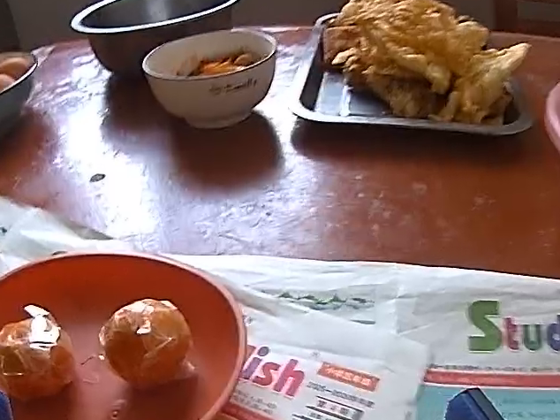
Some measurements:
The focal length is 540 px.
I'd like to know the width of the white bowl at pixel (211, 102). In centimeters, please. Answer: I'd say 10.2 cm.
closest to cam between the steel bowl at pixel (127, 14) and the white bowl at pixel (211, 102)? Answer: The white bowl is nearer the lens.
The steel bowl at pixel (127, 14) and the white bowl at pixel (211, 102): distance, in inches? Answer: It's about 11.0 in.
